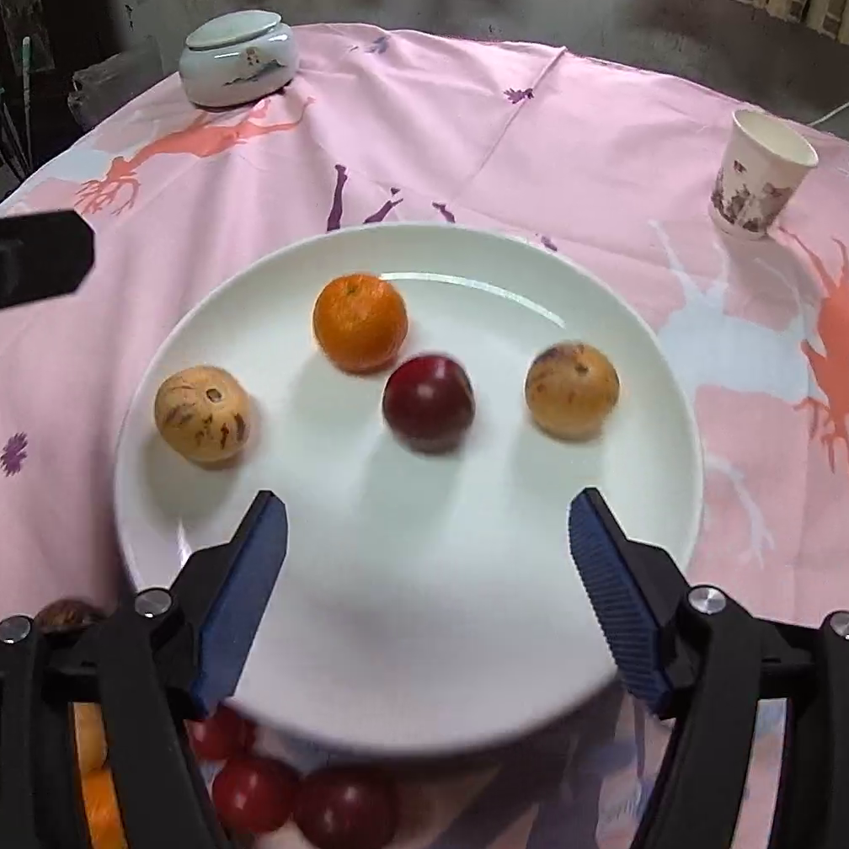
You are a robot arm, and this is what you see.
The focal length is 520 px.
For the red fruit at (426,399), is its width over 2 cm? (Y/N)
Y
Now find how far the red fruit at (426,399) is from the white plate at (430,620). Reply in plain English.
Straight-line distance, the white plate at (430,620) to the red fruit at (426,399): 8.9 cm.
